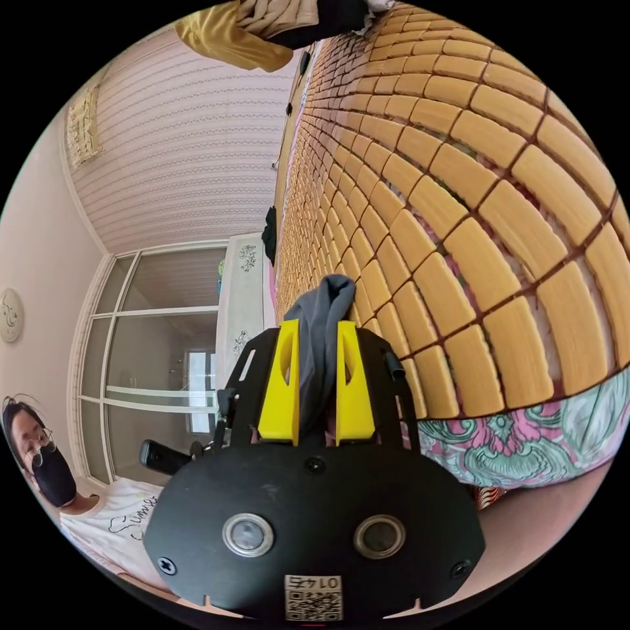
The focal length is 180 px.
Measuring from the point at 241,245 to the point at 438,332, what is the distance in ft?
6.844

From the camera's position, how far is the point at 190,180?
1.124 meters

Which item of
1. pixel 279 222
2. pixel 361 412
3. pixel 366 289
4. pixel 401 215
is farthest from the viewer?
pixel 279 222

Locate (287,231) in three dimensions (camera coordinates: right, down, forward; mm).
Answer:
(-105, -333, 644)

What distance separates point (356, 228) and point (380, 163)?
0.202 feet

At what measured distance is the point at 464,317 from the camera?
63mm

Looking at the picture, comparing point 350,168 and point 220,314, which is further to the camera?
point 220,314

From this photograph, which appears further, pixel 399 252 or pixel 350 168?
pixel 350 168

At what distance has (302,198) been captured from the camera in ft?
1.228

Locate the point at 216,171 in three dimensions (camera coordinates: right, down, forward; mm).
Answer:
(-864, -1301, 1158)

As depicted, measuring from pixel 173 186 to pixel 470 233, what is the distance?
206.1cm

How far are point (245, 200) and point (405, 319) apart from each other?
6.524ft

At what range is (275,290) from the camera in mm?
1431

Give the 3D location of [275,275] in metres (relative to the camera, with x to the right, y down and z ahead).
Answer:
(-0.310, -0.353, 1.394)

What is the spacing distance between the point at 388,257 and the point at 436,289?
0.151 feet

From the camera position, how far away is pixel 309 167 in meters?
0.299

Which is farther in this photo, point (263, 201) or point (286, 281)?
point (263, 201)

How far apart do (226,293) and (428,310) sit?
1.722 metres

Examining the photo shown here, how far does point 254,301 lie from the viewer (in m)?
1.543

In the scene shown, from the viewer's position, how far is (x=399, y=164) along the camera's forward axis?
8.4 cm

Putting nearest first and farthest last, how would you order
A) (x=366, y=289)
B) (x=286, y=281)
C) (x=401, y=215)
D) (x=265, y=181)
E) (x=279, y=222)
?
(x=401, y=215), (x=366, y=289), (x=286, y=281), (x=279, y=222), (x=265, y=181)

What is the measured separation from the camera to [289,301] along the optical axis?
0.640 meters

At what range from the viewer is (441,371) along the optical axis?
75 mm
